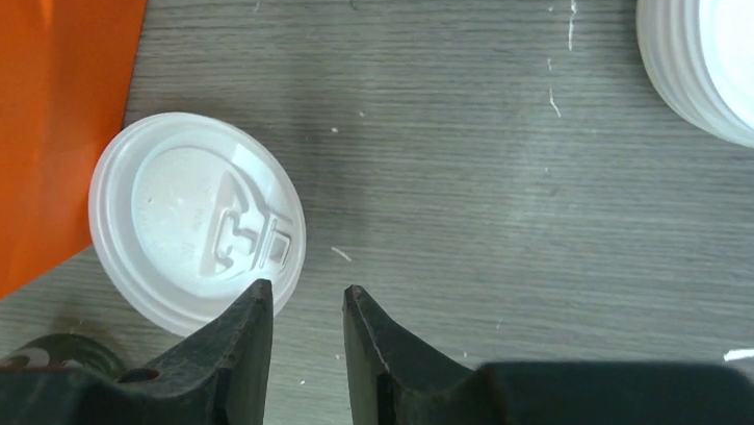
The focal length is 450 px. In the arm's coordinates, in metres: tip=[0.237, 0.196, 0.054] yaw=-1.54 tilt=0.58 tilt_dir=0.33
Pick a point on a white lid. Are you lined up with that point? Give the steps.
White lid: pixel (197, 223)
Spot straight below the gripper: (327, 251)
Gap right in the picture ≈ -0.053 m
Gap up in the picture ≈ 0.013 m
Picture right, in the arm's axes = (cos(yaw), sin(yaw)) = (cos(-1.54), sin(-1.54)) = (0.031, -1.000)
Picture up, in the arm's axes = (-sin(yaw), cos(yaw)) = (1.000, 0.031)
Move = gap right × picture right + gap up × picture up = -0.053 × (0.031, -1.000) + 0.013 × (1.000, 0.031) = (0.011, 0.053) m
New position = tip + move = (0.237, 0.196) + (0.011, 0.053) = (0.248, 0.249) m
Distance to move = √(0.011² + 0.053²) = 0.054 m
Lined up (within 0.02 m)? 0.054 ≥ 0.02, so no
